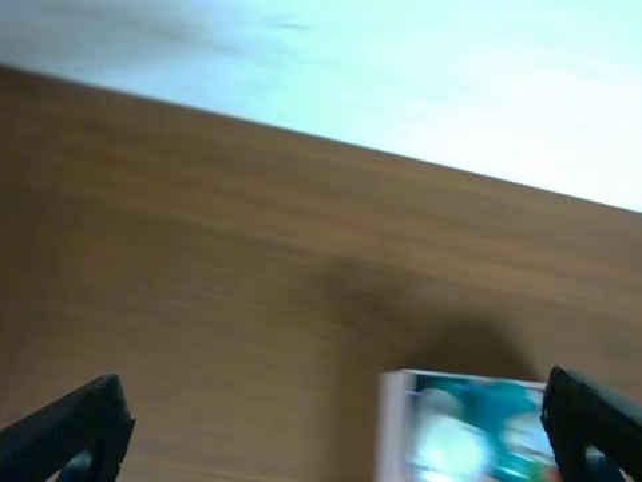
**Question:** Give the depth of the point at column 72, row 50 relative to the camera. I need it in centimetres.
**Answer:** 51.6 centimetres

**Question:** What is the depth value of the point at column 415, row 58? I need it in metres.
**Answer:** 0.414 metres

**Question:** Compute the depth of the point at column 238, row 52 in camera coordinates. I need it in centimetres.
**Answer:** 46.1 centimetres

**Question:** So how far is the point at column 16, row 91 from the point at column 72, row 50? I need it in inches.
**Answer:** 4.3 inches

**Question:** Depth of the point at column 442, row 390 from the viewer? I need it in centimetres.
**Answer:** 37.7 centimetres

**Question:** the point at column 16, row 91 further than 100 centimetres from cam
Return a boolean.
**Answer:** false

